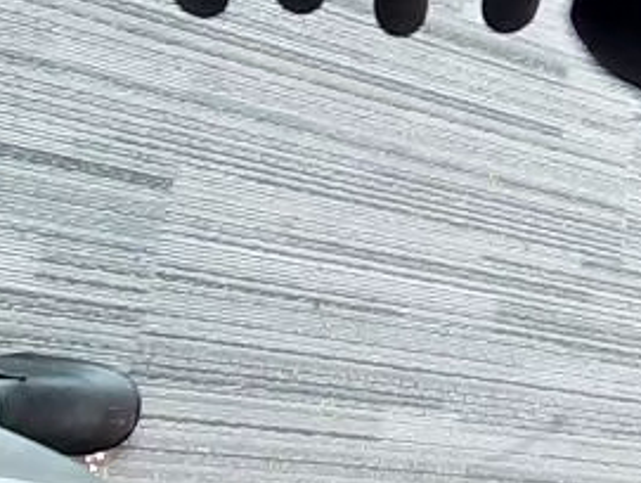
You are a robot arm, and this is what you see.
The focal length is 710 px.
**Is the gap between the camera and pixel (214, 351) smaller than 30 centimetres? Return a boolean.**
false

